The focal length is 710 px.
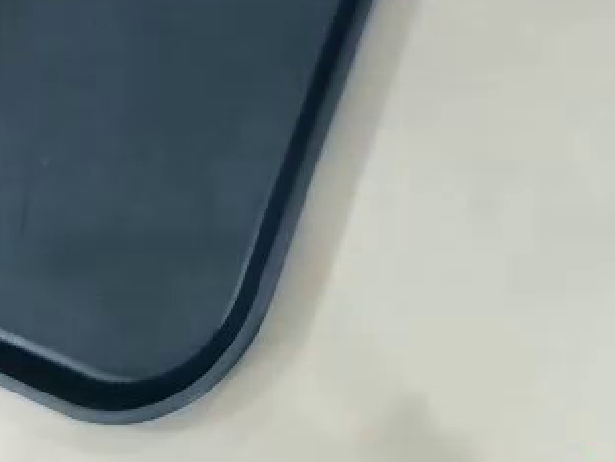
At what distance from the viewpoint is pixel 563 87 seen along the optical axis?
0.760 feet

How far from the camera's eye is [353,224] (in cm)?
23.8

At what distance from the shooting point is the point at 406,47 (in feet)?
0.80

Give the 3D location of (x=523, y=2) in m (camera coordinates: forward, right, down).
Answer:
(0.239, 0.077, -0.084)

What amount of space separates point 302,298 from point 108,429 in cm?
8.6

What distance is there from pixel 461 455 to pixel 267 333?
0.08 m

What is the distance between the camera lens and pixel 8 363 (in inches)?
9.59

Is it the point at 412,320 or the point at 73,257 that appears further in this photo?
the point at 73,257

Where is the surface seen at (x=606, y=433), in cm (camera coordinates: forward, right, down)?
(21.0, 9.8, 6.5)

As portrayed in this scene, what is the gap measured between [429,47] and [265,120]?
0.06 m

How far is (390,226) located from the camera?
23.5cm

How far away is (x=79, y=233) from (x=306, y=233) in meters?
0.09

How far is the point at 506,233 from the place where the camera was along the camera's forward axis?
0.23 metres

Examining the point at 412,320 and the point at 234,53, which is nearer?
the point at 412,320

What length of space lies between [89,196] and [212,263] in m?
0.06

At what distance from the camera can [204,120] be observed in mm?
251

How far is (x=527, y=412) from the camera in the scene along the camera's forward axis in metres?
0.22

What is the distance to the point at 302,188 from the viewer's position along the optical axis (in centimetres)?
23.1

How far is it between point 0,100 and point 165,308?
117mm

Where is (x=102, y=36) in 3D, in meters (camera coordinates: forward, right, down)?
(0.267, -0.081, -0.078)
